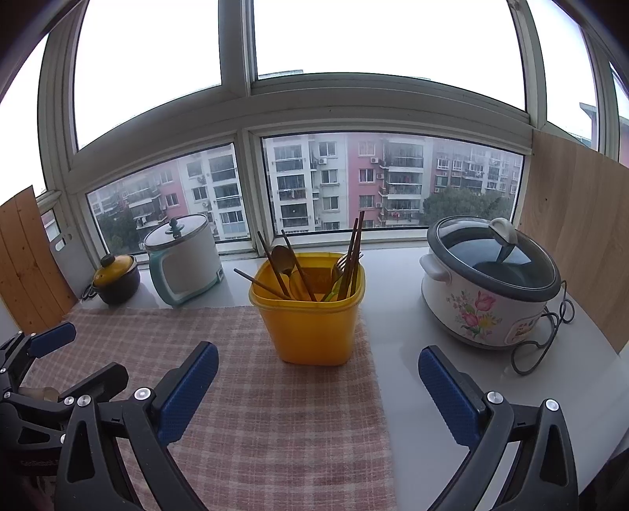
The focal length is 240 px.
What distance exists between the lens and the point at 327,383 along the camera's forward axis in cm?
33.2

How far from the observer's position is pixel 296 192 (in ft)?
2.04

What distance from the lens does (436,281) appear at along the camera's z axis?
36.0 centimetres

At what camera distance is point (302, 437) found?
10.29 inches

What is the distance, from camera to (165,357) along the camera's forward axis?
1.223 ft

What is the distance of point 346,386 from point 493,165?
76.2 cm

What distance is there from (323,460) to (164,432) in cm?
25.2

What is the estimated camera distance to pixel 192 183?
23.10 inches

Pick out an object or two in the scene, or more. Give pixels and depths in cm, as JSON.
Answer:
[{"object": "yellow utensil holder", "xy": [312, 314], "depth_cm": 27.5}]

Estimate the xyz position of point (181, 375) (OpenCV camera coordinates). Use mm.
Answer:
(-55, 42, 82)

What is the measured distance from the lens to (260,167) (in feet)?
1.82

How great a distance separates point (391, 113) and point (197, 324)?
2.039 ft

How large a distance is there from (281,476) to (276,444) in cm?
4.8

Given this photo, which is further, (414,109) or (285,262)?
(414,109)

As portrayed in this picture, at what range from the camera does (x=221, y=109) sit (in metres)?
0.42

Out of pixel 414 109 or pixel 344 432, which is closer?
pixel 344 432

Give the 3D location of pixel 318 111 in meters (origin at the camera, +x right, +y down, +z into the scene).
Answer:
(0.004, -0.353, 0.443)

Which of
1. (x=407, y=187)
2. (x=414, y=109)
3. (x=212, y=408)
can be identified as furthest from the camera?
(x=407, y=187)
